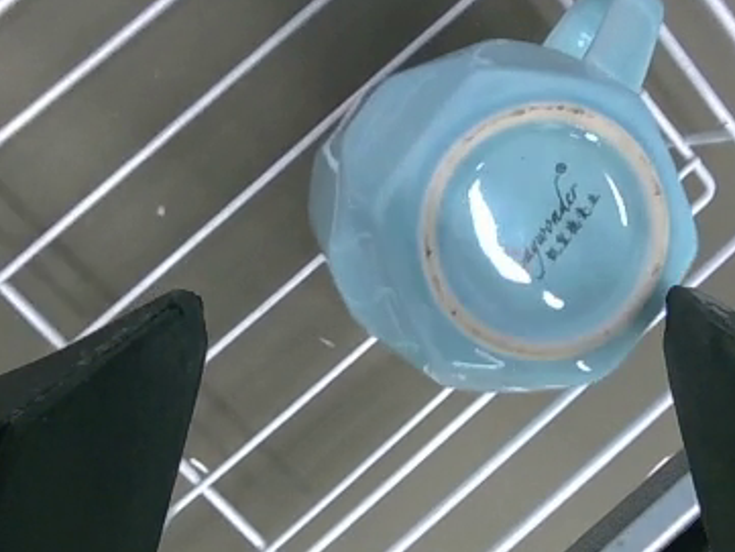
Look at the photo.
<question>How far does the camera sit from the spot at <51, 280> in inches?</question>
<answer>10.6 inches</answer>
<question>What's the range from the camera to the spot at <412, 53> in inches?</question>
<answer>10.4 inches</answer>
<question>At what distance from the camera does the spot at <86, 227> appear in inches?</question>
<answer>10.5 inches</answer>
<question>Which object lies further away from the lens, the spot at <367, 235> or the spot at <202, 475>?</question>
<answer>the spot at <202, 475></answer>
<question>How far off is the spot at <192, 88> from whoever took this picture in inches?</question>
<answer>10.3 inches</answer>
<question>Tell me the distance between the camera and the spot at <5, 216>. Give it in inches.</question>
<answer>10.4 inches</answer>
